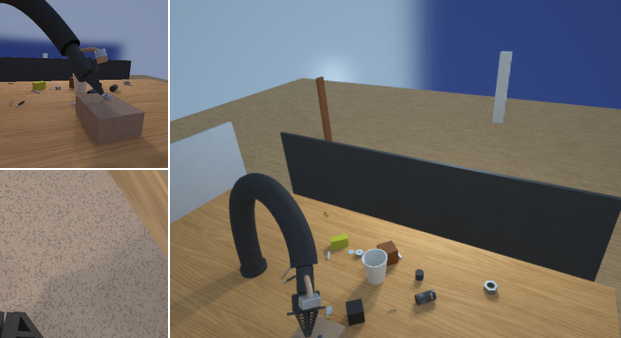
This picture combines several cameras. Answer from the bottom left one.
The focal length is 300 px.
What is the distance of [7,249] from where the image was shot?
11.7 centimetres

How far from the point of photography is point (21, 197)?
5.04 inches

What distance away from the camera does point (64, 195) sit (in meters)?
0.14

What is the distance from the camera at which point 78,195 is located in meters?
0.14

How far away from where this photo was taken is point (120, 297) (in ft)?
0.45

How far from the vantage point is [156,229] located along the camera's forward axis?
25.1cm

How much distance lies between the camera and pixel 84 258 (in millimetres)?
134

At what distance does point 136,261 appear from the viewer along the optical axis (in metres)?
0.15
